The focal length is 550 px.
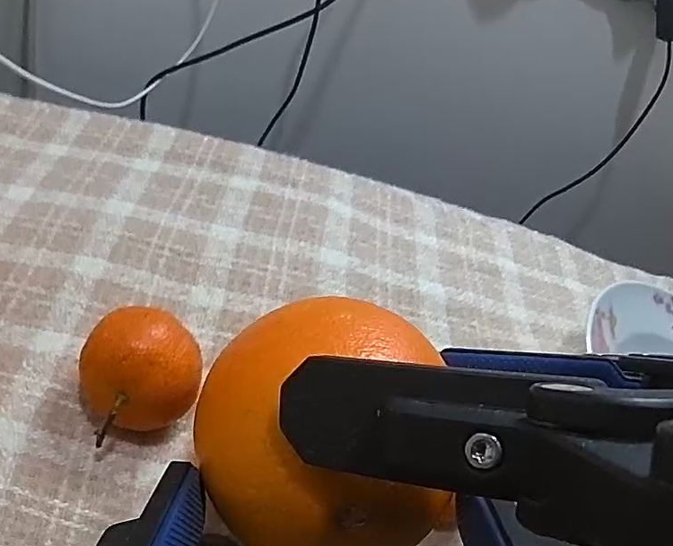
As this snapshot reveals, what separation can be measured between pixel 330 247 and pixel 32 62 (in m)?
0.354

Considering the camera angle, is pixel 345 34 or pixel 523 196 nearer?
pixel 345 34

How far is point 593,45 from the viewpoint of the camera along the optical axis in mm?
400

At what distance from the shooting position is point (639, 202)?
0.499 m

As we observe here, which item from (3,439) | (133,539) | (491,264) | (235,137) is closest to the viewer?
(133,539)

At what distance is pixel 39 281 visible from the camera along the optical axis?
0.186m

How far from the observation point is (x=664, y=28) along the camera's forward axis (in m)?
0.351

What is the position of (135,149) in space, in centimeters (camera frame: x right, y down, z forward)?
(-10.1, -6.4, 26.3)

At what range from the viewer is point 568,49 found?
405 millimetres

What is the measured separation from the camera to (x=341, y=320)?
12.3 cm

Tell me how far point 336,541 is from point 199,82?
0.414m

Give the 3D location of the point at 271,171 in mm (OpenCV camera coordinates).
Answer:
(-33, -53, 280)

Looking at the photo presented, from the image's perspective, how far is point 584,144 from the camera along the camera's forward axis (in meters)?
0.463

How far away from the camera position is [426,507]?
10.4 cm

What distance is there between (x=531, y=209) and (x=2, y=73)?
49.8 cm

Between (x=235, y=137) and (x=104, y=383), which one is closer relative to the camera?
(x=104, y=383)

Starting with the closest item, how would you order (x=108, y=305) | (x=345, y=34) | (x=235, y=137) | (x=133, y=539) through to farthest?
1. (x=133, y=539)
2. (x=108, y=305)
3. (x=345, y=34)
4. (x=235, y=137)

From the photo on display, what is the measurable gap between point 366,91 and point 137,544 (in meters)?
0.414

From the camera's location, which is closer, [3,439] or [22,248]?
[3,439]

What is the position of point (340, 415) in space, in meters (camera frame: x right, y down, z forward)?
(0.001, 0.022, 0.084)

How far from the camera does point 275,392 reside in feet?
0.345

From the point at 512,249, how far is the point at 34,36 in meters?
0.417

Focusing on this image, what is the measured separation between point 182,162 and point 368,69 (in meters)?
0.222
